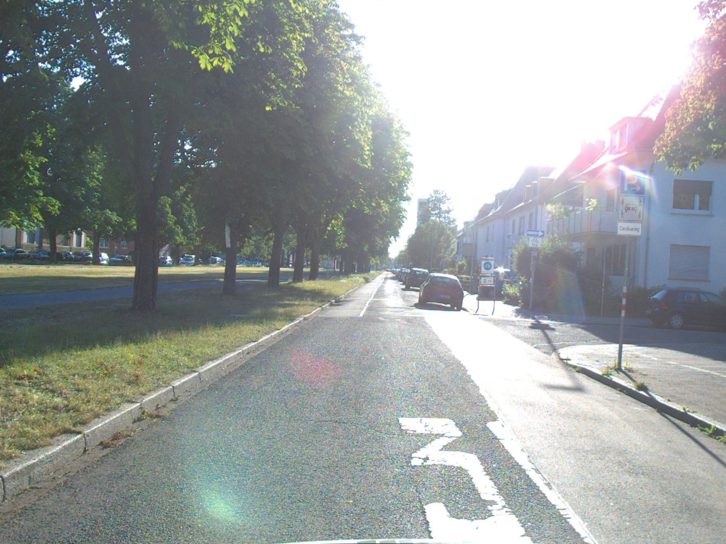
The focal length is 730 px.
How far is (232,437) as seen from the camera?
6951 millimetres

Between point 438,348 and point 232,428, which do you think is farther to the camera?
point 438,348

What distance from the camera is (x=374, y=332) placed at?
18.1m

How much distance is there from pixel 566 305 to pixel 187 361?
2410 centimetres

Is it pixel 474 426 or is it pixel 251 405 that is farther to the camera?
pixel 251 405

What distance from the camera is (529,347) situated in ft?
53.0

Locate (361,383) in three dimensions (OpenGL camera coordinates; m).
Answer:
(-0.01, -1.47, -10.09)

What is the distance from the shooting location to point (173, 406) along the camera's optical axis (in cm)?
836

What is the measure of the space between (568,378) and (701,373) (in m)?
2.47

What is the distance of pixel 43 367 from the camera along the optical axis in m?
8.66

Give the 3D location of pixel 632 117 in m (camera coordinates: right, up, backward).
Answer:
(13.12, 7.18, -35.42)

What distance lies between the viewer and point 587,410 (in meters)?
8.87

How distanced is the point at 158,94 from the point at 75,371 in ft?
29.6

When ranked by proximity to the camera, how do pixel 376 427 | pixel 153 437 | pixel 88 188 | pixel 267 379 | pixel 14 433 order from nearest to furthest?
pixel 14 433
pixel 153 437
pixel 376 427
pixel 267 379
pixel 88 188

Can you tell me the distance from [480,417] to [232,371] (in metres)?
4.56

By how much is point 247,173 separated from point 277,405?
603 inches

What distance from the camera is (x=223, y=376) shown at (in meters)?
10.6

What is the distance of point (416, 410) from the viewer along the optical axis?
8.38 meters

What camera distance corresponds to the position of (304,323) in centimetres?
2144

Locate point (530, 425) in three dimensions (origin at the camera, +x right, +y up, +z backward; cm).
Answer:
(178, -155, -775)

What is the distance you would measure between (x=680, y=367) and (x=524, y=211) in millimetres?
50390

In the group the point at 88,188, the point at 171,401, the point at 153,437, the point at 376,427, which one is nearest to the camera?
the point at 153,437

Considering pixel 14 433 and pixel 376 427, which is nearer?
pixel 14 433
